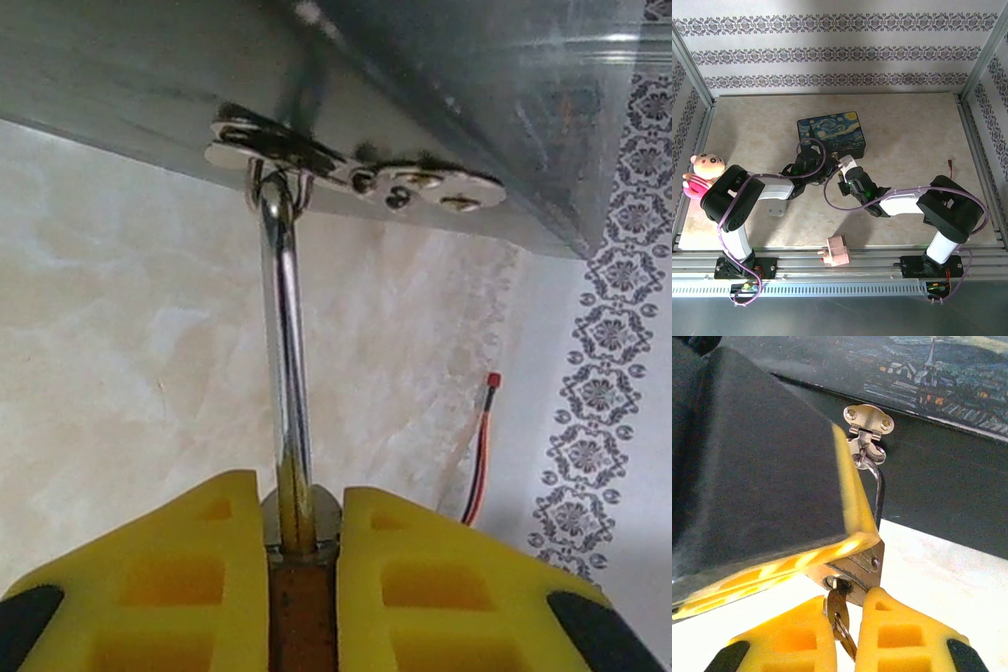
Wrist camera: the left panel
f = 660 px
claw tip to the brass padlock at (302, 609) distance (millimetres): 20
